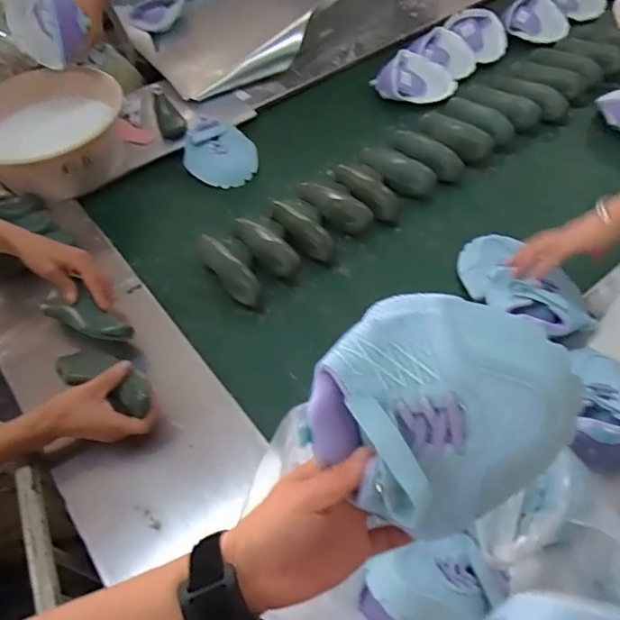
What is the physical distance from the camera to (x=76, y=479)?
0.701 m

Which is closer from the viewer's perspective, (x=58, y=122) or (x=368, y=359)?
(x=368, y=359)

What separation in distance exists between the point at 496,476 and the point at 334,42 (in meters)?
1.225

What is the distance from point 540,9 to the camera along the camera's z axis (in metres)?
1.314

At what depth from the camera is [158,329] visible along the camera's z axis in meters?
0.815

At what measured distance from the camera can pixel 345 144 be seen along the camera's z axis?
1117 mm

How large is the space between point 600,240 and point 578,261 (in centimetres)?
13.7

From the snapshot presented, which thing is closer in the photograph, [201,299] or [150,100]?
[201,299]

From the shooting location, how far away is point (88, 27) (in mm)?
974

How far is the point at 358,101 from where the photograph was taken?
1.196m

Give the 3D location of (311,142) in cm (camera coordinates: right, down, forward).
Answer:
(0.3, -35.4, 112.2)

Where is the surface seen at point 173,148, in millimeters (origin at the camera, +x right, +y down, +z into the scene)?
(-292, -347, 1136)

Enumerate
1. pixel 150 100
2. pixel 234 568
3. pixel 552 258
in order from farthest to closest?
pixel 150 100
pixel 552 258
pixel 234 568

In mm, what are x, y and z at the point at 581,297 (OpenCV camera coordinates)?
(413, -18, 806)

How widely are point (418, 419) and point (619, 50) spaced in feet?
4.199

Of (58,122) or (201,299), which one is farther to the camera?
(58,122)

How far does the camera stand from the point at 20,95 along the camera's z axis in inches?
42.81

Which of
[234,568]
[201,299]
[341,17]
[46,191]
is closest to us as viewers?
[234,568]

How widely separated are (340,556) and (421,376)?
4.94 inches

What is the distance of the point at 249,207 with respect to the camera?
1046 mm

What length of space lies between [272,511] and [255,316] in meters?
0.565

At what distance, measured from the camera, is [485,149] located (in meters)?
1.027

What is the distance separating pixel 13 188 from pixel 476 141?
0.911 meters
